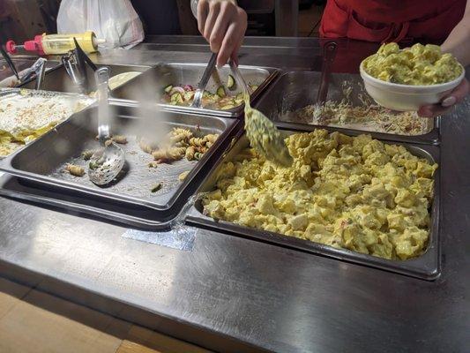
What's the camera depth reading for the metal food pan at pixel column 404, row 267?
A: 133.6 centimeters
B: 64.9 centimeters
B

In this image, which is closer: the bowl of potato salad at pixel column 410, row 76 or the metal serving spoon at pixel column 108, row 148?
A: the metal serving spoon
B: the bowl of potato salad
B

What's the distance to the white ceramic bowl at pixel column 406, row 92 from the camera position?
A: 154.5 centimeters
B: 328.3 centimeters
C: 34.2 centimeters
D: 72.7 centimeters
D

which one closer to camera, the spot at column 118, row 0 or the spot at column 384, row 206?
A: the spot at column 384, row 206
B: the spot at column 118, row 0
A

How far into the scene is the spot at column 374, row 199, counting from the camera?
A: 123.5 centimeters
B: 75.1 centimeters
B

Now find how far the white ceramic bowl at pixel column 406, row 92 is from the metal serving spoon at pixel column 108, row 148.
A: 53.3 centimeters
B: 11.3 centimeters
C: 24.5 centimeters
A

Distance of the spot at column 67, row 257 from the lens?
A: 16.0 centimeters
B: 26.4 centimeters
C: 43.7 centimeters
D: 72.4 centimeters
D

